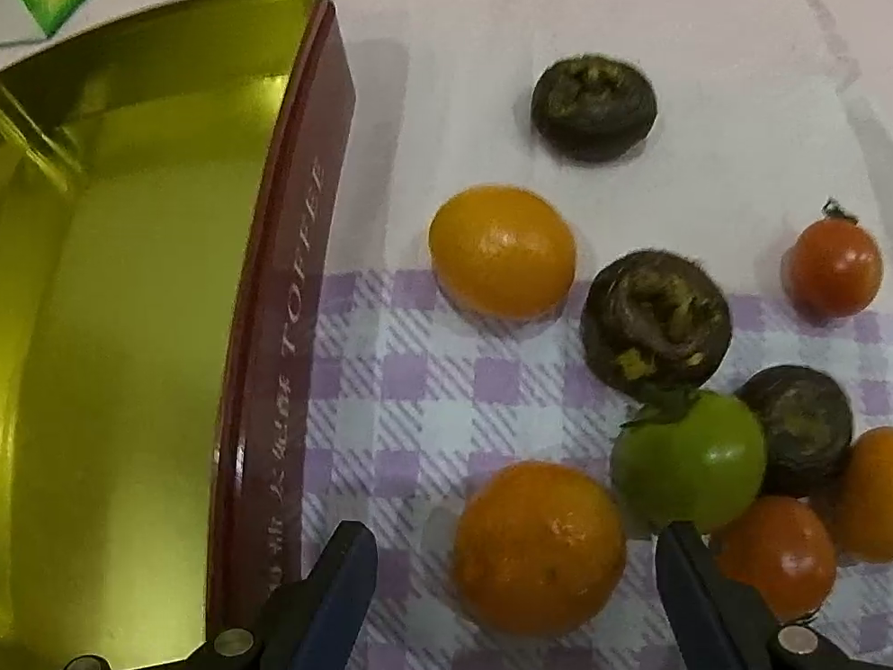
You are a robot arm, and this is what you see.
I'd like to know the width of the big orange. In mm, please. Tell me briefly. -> Just about 39 mm.
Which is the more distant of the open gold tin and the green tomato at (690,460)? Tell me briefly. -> That's the open gold tin.
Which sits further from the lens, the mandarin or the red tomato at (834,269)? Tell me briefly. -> I'd go with the red tomato.
